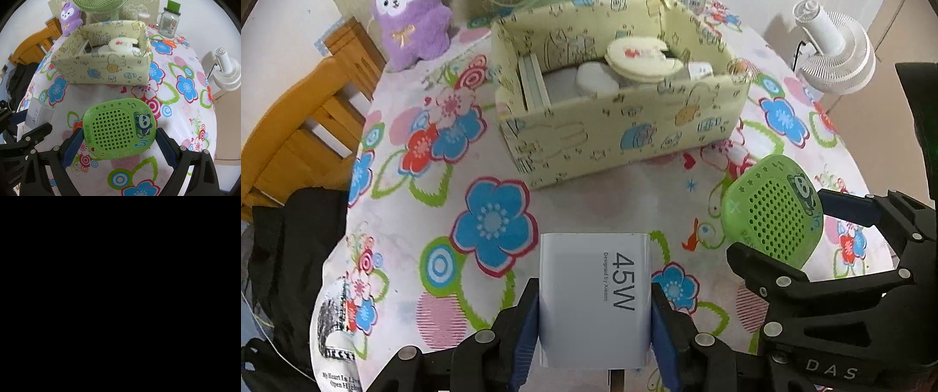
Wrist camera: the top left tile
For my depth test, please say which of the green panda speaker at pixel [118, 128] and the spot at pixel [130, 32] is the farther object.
the spot at pixel [130, 32]
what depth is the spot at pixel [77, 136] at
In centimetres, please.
about 9.1 centimetres
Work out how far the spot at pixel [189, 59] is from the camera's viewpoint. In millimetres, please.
about 243 millimetres
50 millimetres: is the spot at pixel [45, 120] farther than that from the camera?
yes
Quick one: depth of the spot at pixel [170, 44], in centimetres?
about 27.1 centimetres
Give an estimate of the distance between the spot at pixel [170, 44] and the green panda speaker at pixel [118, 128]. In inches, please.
about 14.4 inches
